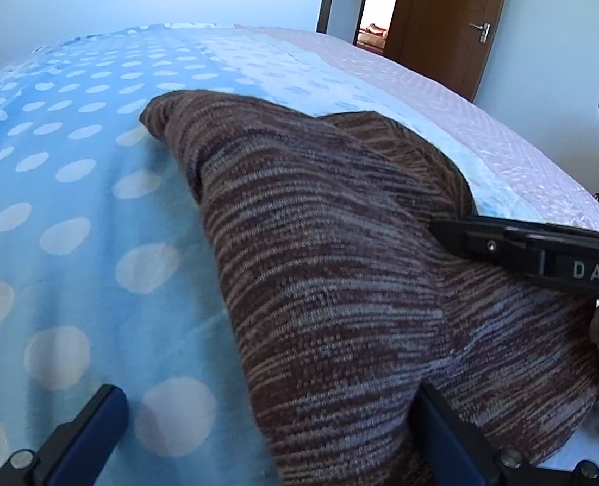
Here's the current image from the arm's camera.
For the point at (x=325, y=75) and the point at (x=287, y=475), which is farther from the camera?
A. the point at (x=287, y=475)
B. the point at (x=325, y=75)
B
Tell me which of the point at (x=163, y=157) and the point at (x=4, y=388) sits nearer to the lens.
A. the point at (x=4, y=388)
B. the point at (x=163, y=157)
A
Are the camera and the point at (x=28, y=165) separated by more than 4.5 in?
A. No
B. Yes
B
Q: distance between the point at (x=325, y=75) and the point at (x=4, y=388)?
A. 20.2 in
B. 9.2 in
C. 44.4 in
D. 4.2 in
A
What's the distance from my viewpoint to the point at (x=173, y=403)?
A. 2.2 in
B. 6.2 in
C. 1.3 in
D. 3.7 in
D
